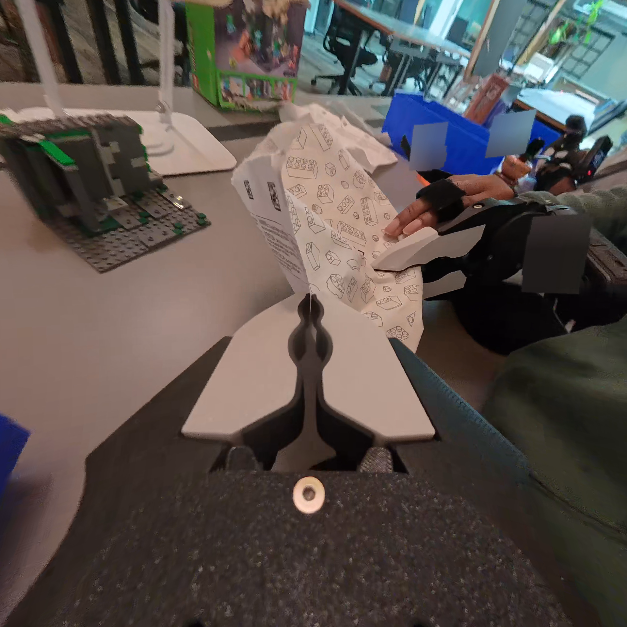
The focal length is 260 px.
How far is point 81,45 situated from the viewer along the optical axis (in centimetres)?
203.9

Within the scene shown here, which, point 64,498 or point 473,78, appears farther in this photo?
point 473,78

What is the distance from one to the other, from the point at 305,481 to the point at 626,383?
269 mm

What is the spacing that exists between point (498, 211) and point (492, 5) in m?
1.023

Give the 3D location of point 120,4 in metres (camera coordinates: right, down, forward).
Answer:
(-0.752, -1.203, 1.025)

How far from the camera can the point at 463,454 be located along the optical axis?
0.198 feet

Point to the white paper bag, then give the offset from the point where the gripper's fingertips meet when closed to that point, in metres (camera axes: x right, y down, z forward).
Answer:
(339, 220), offset (0.022, -0.066, 0.068)

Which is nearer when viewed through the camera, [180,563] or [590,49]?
[180,563]

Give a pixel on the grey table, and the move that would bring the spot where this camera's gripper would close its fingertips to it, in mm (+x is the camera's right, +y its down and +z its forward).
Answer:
[152, 322], offset (-138, 17, 84)

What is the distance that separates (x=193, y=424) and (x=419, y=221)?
0.233 m

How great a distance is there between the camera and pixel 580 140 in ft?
2.443

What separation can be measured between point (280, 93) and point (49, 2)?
1.510 meters

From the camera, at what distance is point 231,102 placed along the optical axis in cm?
50.3

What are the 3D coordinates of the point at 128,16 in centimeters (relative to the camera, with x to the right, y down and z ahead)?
(-74.0, -118.9, 105.2)

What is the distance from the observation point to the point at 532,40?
4.454 metres

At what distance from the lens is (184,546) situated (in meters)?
0.043

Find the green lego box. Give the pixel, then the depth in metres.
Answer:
(244, 54), 0.471 metres

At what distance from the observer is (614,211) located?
0.931 ft

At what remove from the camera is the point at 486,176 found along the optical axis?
0.242m

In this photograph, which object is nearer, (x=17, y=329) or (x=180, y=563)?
(x=180, y=563)
